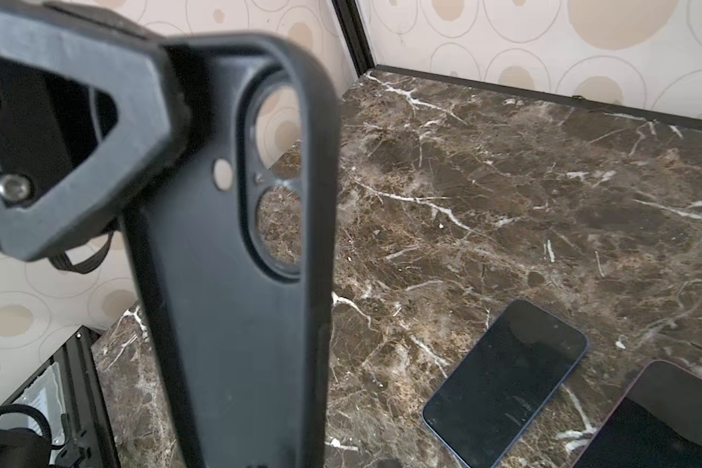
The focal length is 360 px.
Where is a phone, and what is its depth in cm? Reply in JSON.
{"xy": [528, 350], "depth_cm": 32.5}
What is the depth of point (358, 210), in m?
0.52
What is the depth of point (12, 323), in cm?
59.1
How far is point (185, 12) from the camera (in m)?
0.55
